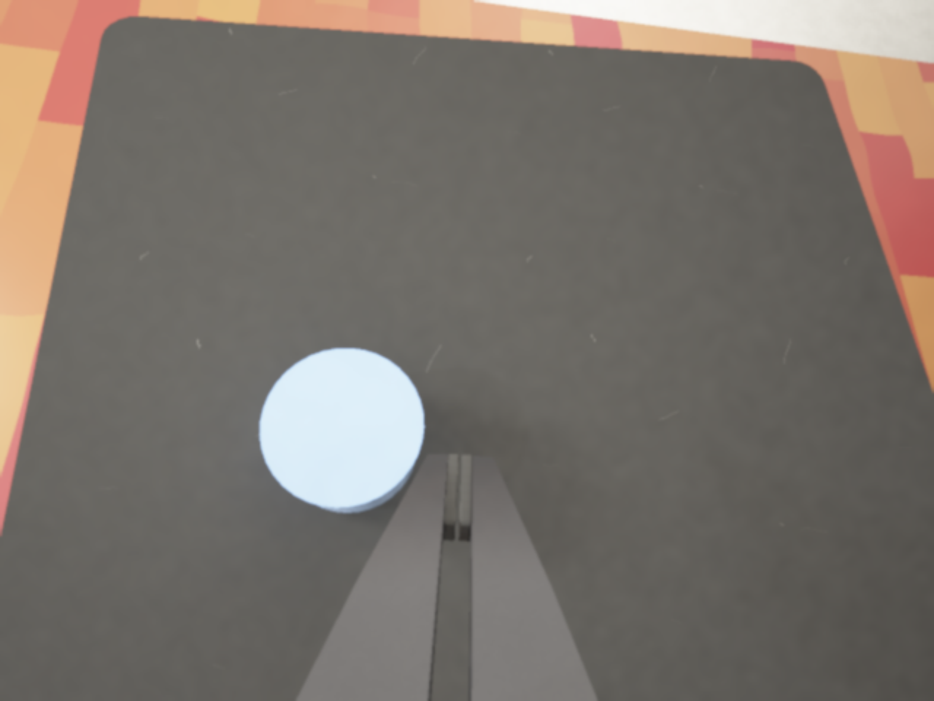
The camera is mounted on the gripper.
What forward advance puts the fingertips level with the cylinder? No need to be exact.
0.06m.
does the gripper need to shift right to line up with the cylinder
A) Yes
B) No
B) No
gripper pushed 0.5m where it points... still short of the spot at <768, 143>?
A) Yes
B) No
B) No
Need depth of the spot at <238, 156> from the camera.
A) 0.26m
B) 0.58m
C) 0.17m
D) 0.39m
A) 0.26m
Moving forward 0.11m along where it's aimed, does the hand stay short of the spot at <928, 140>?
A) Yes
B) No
A) Yes
